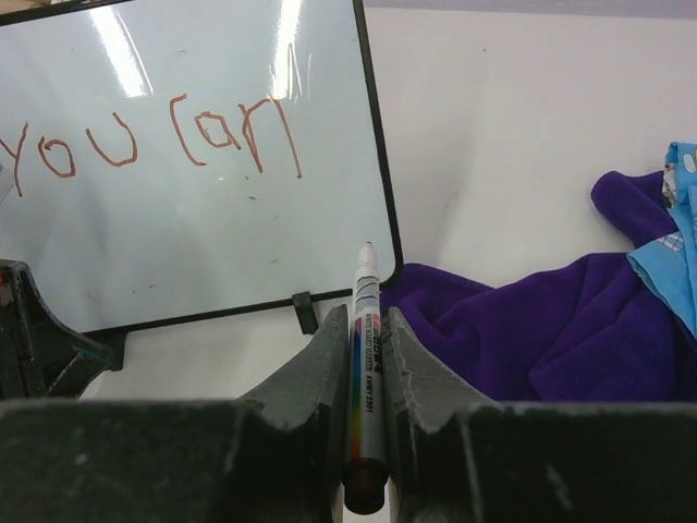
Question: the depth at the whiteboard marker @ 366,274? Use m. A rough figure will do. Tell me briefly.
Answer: Close to 0.18 meters.

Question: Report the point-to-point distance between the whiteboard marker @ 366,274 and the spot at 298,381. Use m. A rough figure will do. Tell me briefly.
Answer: 0.10 meters

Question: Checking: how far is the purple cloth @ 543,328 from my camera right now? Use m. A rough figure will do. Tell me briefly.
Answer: About 0.30 meters.

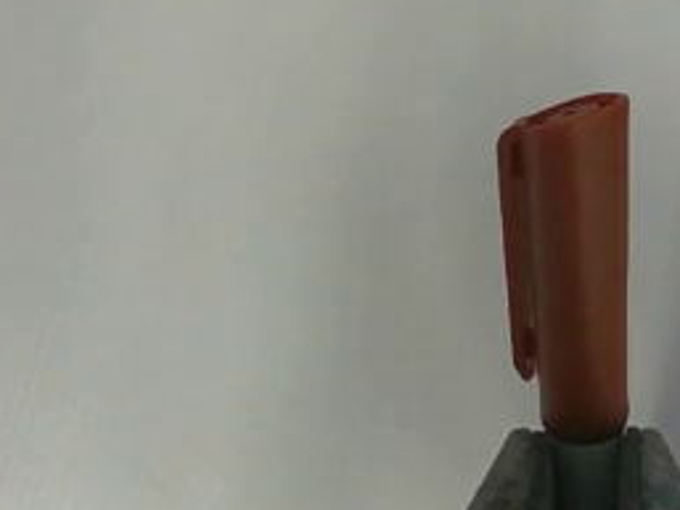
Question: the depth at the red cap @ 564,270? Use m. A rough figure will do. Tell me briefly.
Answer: Close to 0.13 meters.

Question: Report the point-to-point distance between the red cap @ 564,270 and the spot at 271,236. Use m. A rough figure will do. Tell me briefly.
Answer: 0.26 meters

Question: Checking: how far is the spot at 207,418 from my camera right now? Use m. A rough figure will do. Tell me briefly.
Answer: About 0.37 meters.

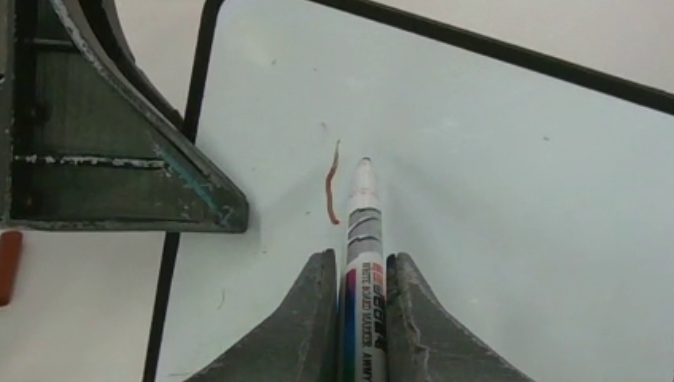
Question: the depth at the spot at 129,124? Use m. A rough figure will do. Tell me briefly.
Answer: Close to 0.24 meters.

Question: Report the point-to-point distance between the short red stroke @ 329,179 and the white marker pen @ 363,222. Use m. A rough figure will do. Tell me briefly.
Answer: 0.08 meters

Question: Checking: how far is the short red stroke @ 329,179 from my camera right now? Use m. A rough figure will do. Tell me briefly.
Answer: About 0.25 meters.

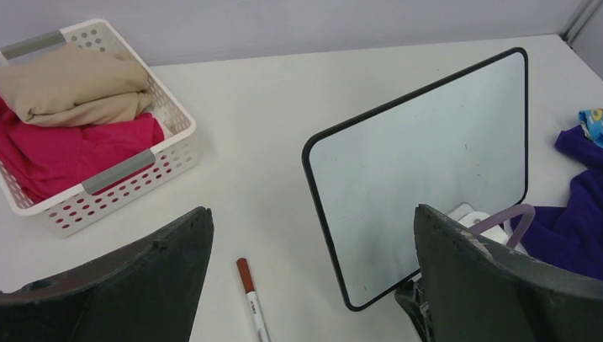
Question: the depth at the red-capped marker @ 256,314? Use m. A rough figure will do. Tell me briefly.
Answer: Close to 0.40 meters.

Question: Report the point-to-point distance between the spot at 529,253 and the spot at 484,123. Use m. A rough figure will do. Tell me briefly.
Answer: 0.21 meters

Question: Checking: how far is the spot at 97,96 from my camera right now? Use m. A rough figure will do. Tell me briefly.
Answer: About 0.46 meters.

